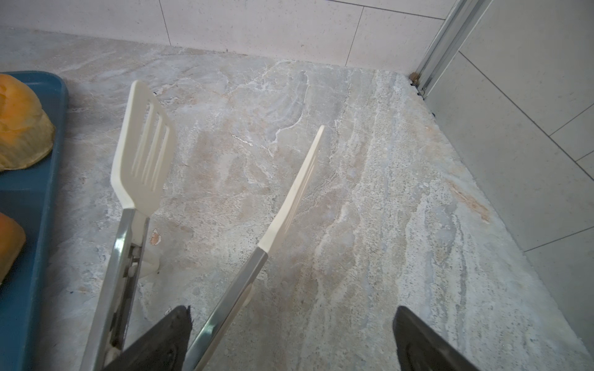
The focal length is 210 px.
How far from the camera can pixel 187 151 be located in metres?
0.217

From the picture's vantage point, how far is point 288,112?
0.274 m

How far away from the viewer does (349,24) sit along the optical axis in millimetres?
345

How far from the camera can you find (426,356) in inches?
2.60

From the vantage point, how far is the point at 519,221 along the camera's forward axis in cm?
26.6

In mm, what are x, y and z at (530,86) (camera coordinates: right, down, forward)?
(303, -133, 260)

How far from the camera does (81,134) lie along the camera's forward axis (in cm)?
21.0

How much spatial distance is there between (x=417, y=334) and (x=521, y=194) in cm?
32.5

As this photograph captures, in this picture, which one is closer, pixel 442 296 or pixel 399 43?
pixel 442 296

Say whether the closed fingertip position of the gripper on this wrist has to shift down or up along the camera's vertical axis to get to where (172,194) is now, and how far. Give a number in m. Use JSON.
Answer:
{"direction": "up", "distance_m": 0.055}

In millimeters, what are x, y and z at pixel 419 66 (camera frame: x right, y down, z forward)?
(255, -238, 396)

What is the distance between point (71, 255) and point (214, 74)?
0.848 ft

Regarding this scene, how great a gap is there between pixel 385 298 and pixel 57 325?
22.2 cm

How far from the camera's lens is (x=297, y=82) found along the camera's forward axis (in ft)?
1.031

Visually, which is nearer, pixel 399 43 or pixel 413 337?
pixel 413 337

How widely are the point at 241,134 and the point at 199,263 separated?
0.141 metres

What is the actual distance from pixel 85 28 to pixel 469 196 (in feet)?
1.930

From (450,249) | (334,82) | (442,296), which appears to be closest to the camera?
(442,296)

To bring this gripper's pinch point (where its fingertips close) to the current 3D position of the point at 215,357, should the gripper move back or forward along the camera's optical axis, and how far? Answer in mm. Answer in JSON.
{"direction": "forward", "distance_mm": 37}

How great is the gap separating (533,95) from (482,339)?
28.4 centimetres

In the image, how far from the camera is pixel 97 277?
14.5 cm

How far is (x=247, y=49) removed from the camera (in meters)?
0.367

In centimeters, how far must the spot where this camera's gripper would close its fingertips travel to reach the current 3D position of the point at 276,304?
6.1

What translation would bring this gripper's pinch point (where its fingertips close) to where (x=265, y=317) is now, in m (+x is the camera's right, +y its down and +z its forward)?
(-0.013, 0.027, 0.052)

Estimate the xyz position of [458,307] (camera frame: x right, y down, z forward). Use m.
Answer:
(0.141, 0.081, 0.168)

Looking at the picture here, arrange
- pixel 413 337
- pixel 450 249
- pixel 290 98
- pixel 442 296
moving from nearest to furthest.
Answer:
pixel 413 337 < pixel 442 296 < pixel 450 249 < pixel 290 98
